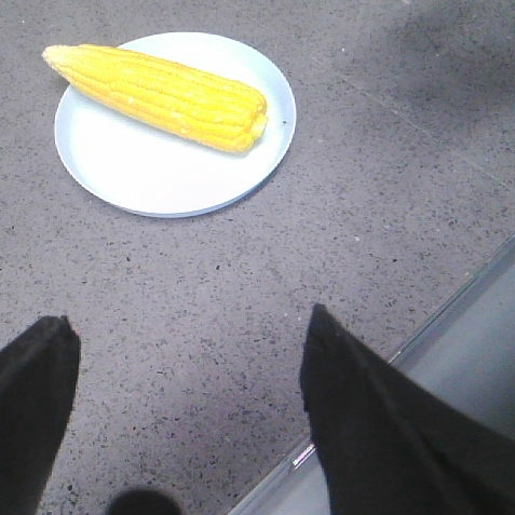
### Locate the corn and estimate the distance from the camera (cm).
(160, 96), 37.8 cm

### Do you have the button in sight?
no

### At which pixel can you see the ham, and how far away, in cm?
ham not visible

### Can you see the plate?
yes

